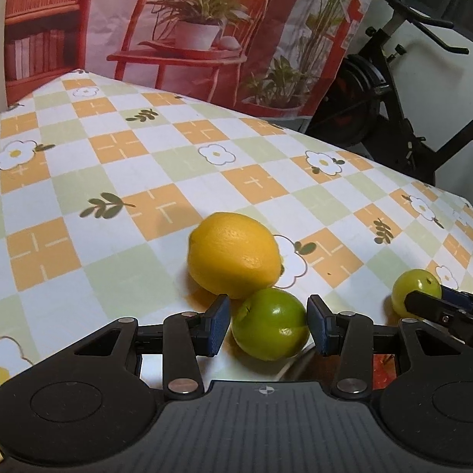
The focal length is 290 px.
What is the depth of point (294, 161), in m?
0.372
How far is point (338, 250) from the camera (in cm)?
28.0
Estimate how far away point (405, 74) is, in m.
1.224
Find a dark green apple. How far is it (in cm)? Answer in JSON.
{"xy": [270, 324], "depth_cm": 15.5}
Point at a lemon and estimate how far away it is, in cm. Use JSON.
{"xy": [234, 253], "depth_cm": 17.3}
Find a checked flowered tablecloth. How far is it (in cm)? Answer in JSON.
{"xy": [127, 174], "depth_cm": 25.3}
